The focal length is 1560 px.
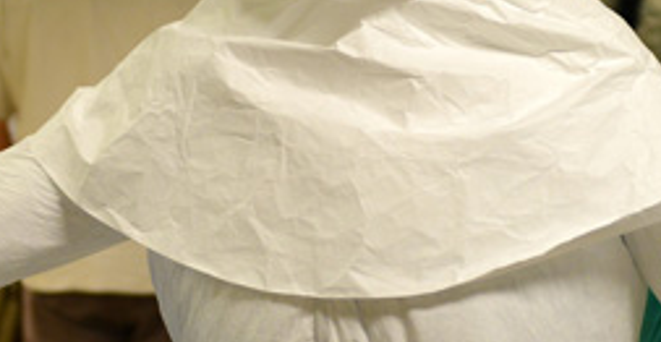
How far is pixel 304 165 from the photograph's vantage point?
4.86ft

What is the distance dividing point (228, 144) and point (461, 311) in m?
0.28

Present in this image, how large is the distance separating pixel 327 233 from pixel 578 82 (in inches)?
11.2

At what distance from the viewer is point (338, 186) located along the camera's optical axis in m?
1.47

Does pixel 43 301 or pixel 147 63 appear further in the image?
pixel 43 301

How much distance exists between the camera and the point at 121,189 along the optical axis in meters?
1.54

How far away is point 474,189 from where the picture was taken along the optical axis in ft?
4.77

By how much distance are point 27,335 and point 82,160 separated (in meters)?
1.71

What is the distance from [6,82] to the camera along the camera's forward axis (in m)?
3.13

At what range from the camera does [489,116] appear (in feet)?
4.87

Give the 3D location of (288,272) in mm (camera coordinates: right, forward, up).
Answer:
(-39, 1452, -94)

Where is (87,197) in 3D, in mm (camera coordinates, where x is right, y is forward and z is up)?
(-240, 1534, -26)

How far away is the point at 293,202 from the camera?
1477mm

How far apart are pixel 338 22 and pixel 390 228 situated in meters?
0.23

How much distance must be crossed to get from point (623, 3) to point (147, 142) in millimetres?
2500

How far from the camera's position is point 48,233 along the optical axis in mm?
1562

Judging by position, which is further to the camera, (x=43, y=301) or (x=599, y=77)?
(x=43, y=301)

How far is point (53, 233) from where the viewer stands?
157cm

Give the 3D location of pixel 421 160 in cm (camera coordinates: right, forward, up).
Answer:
(9, 146, 1)

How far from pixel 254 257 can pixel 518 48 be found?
1.08ft

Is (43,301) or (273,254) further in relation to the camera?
(43,301)
